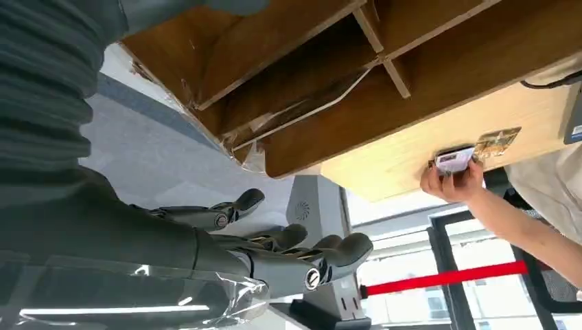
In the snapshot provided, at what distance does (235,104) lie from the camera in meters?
0.19

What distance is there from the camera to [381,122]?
0.502 ft

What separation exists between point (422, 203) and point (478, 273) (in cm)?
191.0

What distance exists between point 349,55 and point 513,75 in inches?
2.74

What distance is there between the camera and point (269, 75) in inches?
7.03

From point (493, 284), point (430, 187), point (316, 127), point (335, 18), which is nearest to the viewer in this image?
point (335, 18)

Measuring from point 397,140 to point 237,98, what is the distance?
302 millimetres

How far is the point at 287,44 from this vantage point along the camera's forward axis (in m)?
0.14

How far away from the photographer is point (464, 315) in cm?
280.3

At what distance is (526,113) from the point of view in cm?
38.7

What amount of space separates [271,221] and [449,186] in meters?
2.84

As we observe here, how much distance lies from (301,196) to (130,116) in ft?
3.22

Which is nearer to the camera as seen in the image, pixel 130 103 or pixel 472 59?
pixel 472 59

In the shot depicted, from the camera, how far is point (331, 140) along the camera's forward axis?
0.554ft

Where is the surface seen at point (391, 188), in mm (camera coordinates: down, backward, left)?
(43, -600, -202)

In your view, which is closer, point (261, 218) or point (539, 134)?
point (539, 134)

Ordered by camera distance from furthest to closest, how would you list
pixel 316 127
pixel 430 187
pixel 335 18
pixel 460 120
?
1. pixel 430 187
2. pixel 460 120
3. pixel 316 127
4. pixel 335 18

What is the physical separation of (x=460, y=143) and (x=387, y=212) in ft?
9.61

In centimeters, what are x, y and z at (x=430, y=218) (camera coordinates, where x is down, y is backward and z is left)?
(58.0, -331.8, -156.2)

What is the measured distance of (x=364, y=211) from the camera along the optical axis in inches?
125.28

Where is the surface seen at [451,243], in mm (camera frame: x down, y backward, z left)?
(900, -3506, -1899)

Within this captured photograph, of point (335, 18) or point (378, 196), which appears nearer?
point (335, 18)

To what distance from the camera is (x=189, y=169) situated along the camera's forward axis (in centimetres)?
208.4
